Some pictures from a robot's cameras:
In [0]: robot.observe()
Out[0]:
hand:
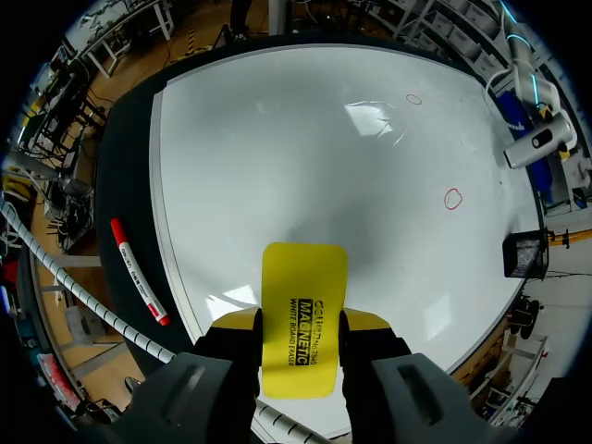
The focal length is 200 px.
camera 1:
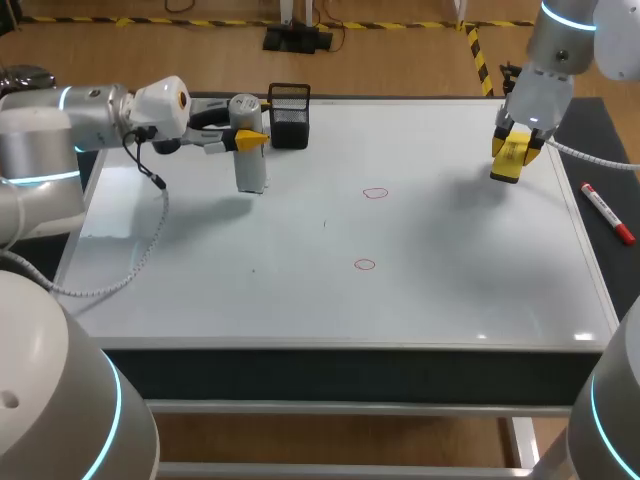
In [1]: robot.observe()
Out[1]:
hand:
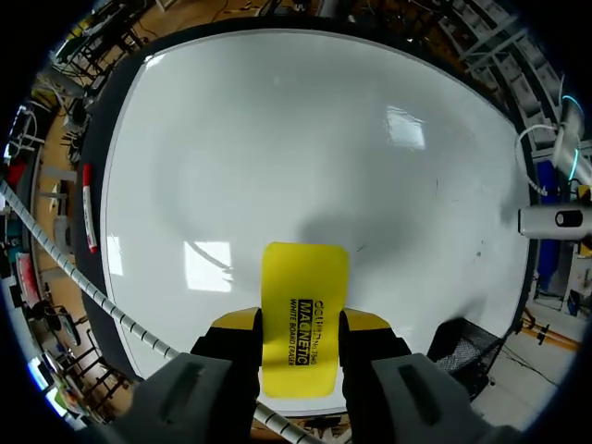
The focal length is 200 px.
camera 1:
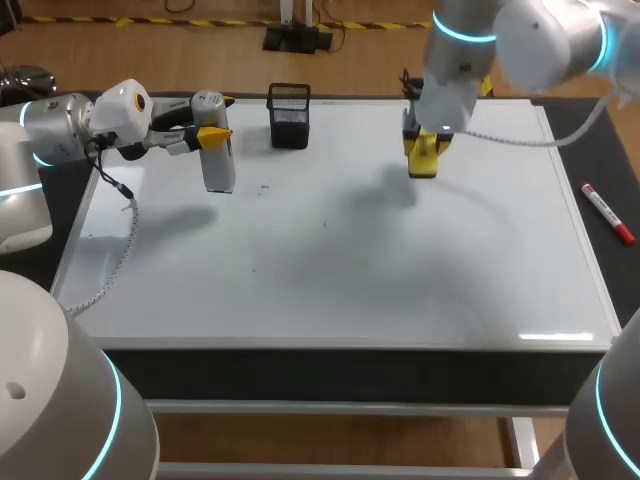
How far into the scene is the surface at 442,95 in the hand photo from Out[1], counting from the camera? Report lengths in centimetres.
Around 19.7 cm.
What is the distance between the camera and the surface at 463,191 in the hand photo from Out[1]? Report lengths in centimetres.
Around 20.2 cm.
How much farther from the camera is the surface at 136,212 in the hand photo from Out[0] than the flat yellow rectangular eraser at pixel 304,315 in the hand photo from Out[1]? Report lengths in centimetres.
7.2 cm.
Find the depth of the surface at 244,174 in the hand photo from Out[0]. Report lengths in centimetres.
Around 18.3 cm.
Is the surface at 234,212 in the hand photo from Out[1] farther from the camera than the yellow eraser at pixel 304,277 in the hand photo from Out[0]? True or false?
True.
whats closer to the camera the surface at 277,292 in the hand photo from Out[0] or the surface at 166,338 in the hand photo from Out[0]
The surface at 277,292 in the hand photo from Out[0].
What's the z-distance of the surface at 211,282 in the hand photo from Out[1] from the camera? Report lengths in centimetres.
Around 18.0 cm.
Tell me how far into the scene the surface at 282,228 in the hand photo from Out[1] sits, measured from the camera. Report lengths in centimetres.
Around 18.4 cm.
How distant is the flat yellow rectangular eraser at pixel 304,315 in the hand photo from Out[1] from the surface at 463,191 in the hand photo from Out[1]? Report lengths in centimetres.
Around 27.0 cm.
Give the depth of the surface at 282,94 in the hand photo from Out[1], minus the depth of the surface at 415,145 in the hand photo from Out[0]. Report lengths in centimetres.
-2.7 cm.
